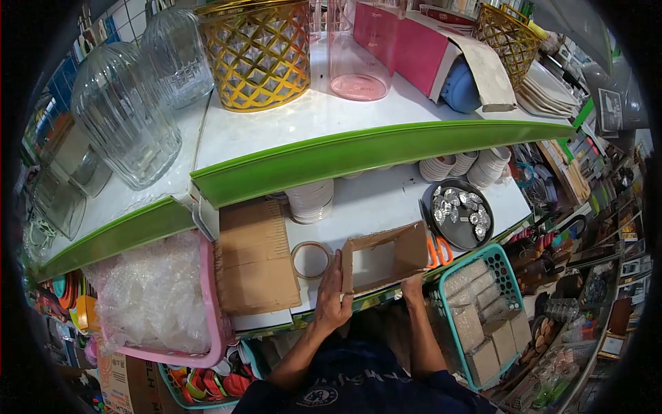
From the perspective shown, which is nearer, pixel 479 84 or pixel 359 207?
pixel 479 84

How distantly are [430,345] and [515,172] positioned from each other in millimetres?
1178

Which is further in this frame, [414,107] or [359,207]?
[359,207]

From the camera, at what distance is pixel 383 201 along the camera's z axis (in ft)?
1.774

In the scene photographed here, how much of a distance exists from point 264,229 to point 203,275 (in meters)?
0.155

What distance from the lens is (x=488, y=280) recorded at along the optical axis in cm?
57.6

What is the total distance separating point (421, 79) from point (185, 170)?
0.242m

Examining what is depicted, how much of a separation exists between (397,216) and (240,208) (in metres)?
0.379

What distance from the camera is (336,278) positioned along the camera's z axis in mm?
326

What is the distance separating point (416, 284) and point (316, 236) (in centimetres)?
24.9

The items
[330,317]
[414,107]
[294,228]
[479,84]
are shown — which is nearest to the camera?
[479,84]

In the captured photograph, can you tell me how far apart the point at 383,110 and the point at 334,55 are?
0.143 meters

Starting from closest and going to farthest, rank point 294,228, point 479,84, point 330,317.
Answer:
point 479,84 < point 330,317 < point 294,228

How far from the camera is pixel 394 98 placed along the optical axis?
7.23 inches

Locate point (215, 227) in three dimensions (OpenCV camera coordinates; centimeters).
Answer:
(-10.0, 1.9, 15.5)

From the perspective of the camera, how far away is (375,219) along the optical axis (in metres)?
0.516

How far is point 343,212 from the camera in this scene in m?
0.524

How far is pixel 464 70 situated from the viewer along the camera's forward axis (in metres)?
0.135

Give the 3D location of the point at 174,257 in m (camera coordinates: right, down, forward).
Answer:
(-0.351, 0.114, 0.351)

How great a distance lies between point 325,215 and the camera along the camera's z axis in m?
0.513

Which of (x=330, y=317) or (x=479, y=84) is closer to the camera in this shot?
(x=479, y=84)

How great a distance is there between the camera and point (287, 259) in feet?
1.229

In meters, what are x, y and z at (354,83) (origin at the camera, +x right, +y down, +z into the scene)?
(0.019, -0.124, 0.190)
